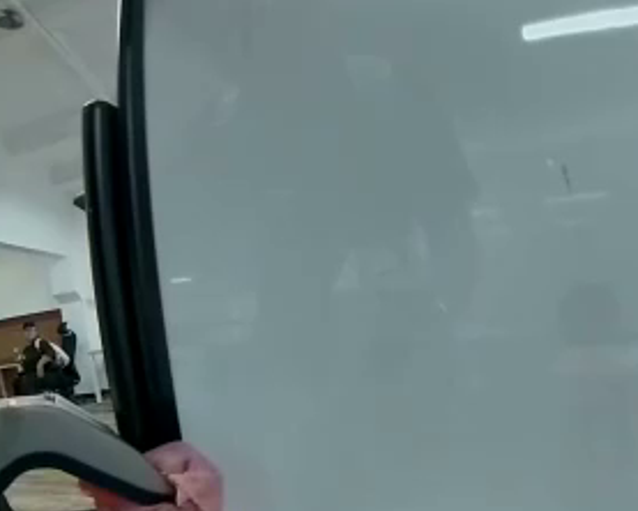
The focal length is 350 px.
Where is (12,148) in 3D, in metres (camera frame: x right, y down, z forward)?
(-3.515, -1.521, 3.337)

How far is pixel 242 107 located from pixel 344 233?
0.085 m

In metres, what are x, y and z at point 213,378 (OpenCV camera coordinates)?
(-0.057, 0.065, 0.174)

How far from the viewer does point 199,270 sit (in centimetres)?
18.0

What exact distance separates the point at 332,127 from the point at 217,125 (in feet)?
0.202

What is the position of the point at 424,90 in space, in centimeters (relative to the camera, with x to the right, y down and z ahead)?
(5.1, -8.0, 16.8)

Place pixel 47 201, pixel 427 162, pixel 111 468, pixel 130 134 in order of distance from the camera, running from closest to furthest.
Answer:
pixel 111 468, pixel 427 162, pixel 130 134, pixel 47 201

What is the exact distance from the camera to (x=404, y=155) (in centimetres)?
16.7

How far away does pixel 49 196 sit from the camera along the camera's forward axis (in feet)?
13.333

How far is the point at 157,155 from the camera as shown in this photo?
0.629 ft

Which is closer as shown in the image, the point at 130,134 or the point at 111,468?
the point at 111,468

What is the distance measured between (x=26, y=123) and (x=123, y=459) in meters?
4.640

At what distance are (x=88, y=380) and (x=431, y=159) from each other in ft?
18.022

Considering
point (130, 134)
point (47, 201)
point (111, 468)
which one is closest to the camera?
point (111, 468)

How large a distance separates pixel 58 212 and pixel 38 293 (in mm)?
1275

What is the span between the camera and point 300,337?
6.62 inches

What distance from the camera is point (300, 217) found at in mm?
173

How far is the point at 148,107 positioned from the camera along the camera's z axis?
196 mm

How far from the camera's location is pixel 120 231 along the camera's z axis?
0.623 feet

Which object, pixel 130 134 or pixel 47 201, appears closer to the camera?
pixel 130 134

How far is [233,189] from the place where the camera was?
0.592 ft

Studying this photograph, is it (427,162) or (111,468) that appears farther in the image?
(427,162)

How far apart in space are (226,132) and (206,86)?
0.033 m
